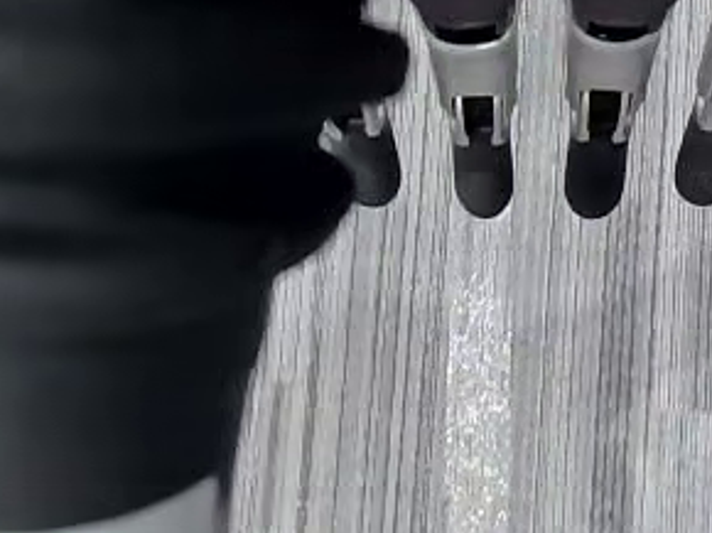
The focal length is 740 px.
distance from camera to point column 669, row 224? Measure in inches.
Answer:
Estimated at 21.5 in.
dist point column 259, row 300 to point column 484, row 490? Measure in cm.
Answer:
About 56.0 cm apart.
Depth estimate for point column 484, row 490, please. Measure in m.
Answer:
Close to 0.585 m.
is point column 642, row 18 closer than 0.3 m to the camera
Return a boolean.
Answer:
True
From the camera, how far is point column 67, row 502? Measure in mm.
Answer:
It's roughly 64 mm from the lens.
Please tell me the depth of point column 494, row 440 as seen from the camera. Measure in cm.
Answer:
Close to 58.6 cm.
